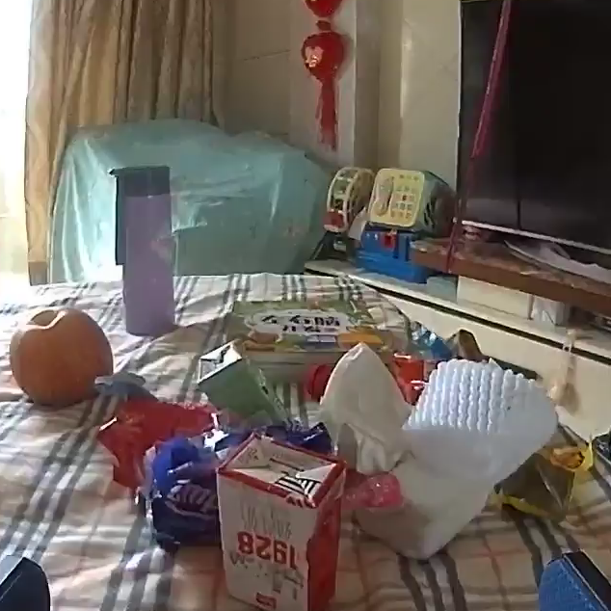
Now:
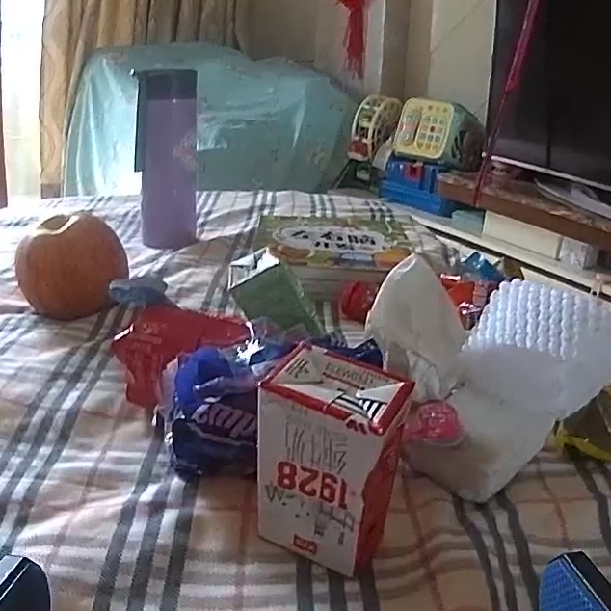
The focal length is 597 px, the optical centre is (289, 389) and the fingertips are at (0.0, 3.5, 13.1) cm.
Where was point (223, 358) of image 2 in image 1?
[192, 446]
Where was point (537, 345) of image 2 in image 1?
[466, 424]
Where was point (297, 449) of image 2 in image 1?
[252, 521]
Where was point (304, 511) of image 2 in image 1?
[263, 573]
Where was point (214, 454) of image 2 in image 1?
[188, 527]
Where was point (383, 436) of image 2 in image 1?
[317, 509]
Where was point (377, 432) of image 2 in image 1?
[311, 506]
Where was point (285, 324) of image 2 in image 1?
[247, 413]
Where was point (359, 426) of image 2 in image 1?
[297, 502]
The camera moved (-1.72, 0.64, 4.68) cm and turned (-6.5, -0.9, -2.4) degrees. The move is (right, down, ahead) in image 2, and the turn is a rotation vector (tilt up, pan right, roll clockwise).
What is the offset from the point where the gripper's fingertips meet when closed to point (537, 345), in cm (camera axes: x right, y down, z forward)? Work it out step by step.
Same point in image 1: (466, 424)
Lens distortion: too large to triangulate
Depth by eye ≈ 26.4 cm
Right of the camera ≈ 11.7 cm
Down from the camera ≈ -2.1 cm
From the fingertips = (right, down, depth) − fingertips = (11.7, -2.1, 26.4) − (0.0, 3.5, 13.1) = (11.7, -5.6, 13.3) cm
Between the fingers? no
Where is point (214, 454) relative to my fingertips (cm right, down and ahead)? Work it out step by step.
Same point in image 1: (188, 527)
Lens distortion: too large to triangulate
Depth by eye ≈ 26.3 cm
Right of the camera = (x − centre x) × depth ÷ focal length = (214 − 289) × 26.3 ÷ 597 = -3.3 cm
Down from the camera = (y − centre y) × depth ÷ focal length = (454 − 389) × 26.3 ÷ 597 = 2.9 cm
From the fingertips = (right, down, depth) − fingertips = (-3.3, 2.9, 26.3) − (0.0, 3.5, 13.1) = (-3.3, -0.6, 13.2) cm
Between the fingers? no
